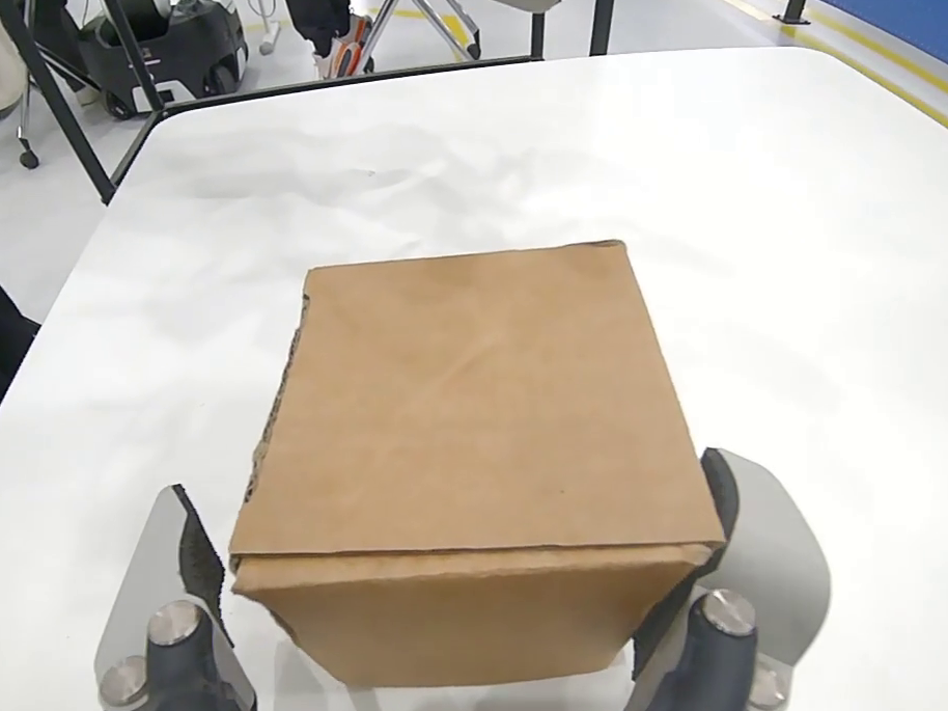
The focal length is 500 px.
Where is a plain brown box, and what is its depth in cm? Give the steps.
Position in the image: (477, 489)
Edges: (249, 489), (694, 450)
Apparent span = √((694 − 249)² + (489 − 450)²) = 447 px
True span ≈ 8.0 cm
Distance from the camera = focal length × true span ÷ apparent span = 500 × 8.0 ÷ 447 = 8.9 cm
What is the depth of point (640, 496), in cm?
8.4
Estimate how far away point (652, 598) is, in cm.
8.9
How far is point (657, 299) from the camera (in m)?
0.242
